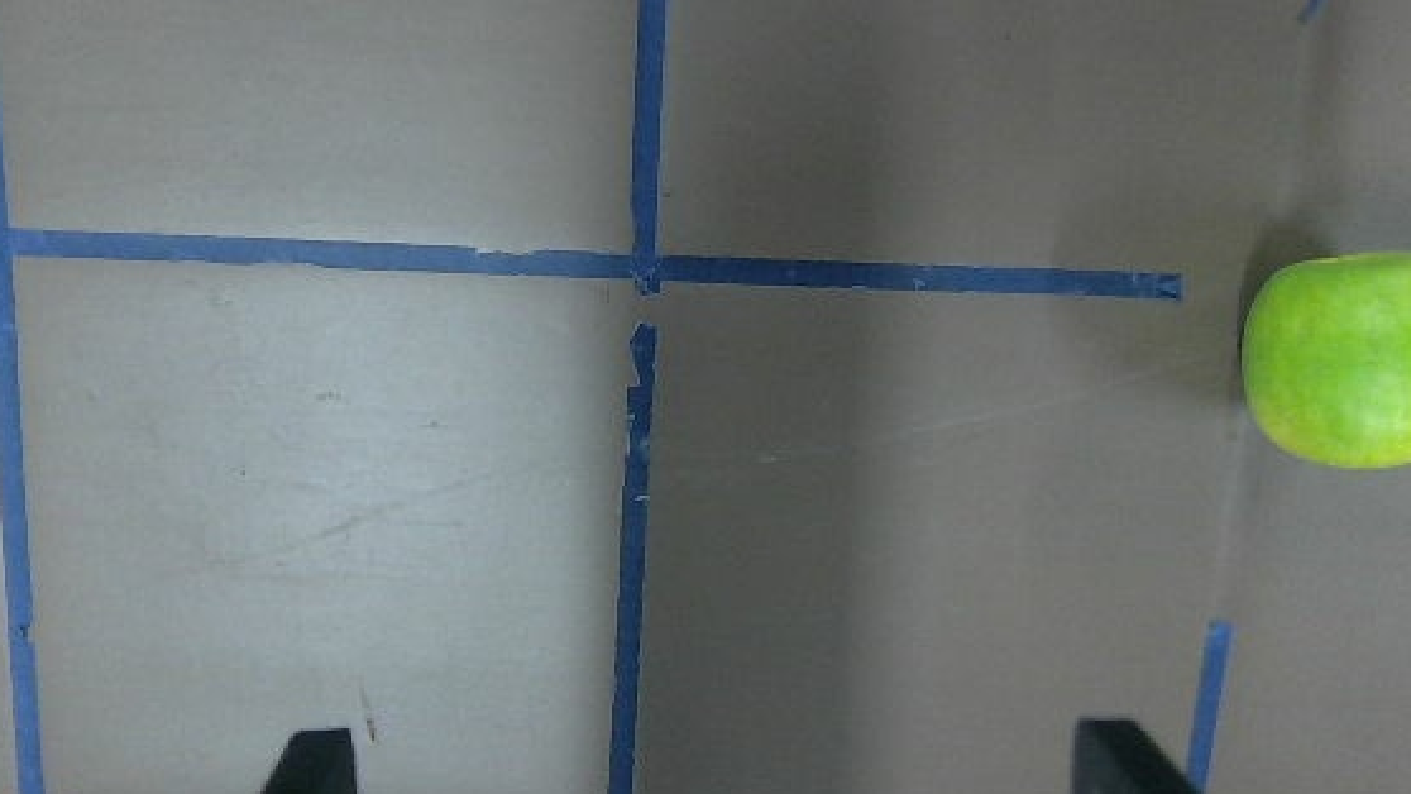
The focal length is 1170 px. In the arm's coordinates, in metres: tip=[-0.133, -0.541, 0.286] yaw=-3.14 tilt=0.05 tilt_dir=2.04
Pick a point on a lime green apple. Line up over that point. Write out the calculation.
Lime green apple: pixel (1331, 329)
Going straight down, the gripper lands at: (635, 358)
Gap right in the picture ≈ 0.241 m
Gap up in the picture ≈ 0.012 m
Picture right, in the arm's axes = (cos(yaw), sin(yaw)) = (cos(-3.14), sin(-3.14)) = (-1.000, -0.002)
Picture up, in the arm's axes = (-sin(yaw), cos(yaw)) = (0.002, -1.000)
Move = gap right × picture right + gap up × picture up = 0.241 × (-1.000, -0.002) + 0.012 × (0.002, -1.000) = (-0.241, -0.012) m
Target = tip + move = (-0.133, -0.541) + (-0.241, -0.012) = (-0.374, -0.553) m
Distance to move = √((-0.241)² + (-0.012)²) = 0.241 m
Lined up to begin with (within 0.02 m)? 0.241 ≥ 0.02, so no
